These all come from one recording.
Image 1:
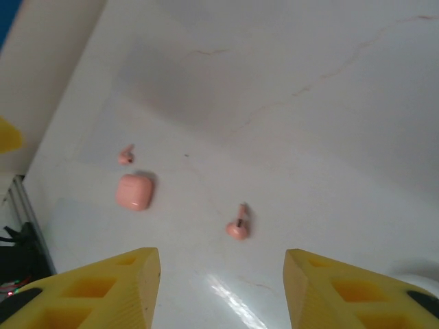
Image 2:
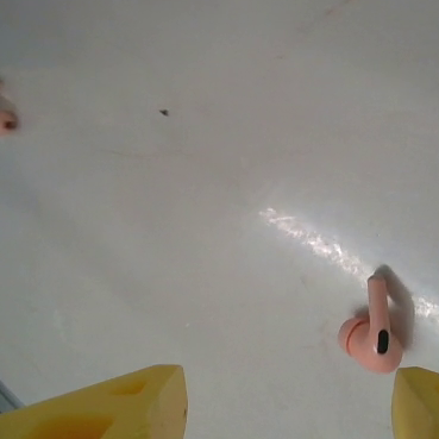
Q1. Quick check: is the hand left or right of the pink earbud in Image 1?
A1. Right.

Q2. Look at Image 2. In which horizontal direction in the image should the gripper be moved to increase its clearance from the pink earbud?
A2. Left.

